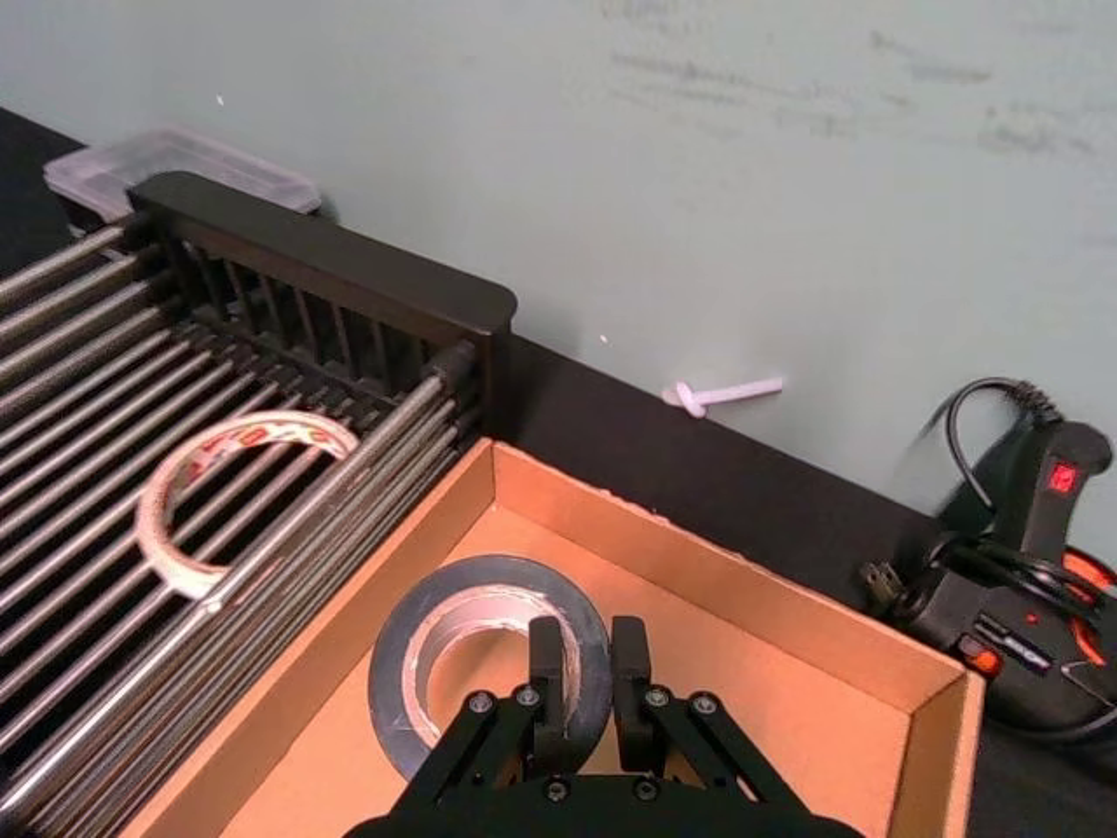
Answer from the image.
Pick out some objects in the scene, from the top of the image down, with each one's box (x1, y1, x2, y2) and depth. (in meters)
1. clear plastic container: [44, 127, 321, 230]; 0.422 m
2. white plastic peg: [661, 377, 784, 419]; 0.363 m
3. white tape roll: [134, 410, 358, 599]; 0.303 m
4. brown cardboard box: [126, 442, 983, 838]; 0.251 m

